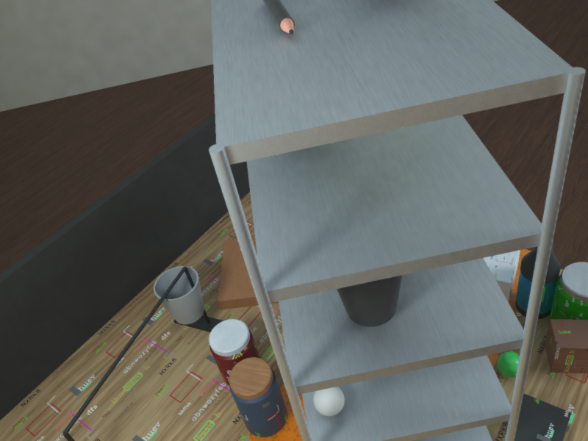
Q: Figure out whether the cup located at (x=183, y=305) or the spot at (x=406, y=379) is nearer the camera.
A: spot at (x=406, y=379)
Q: How far does the camera sit from the spot at (x=245, y=283) (inches)? Digits only.
A: 46.9
Q: How far back from the lens is the ball located at (x=508, y=364) (inches)? Digits only.
A: 36.8
Q: Depth check: which is nearer the camera, the jar located at (x=231, y=345) or the spot at (x=361, y=114)?
A: spot at (x=361, y=114)
Q: Let me know the depth of the spot at (x=322, y=301). Answer in inches. Digits only.
A: 27.9
Q: Can you tell how far the spot at (x=199, y=294) is from the camera (inches)? Digits only.
A: 41.2
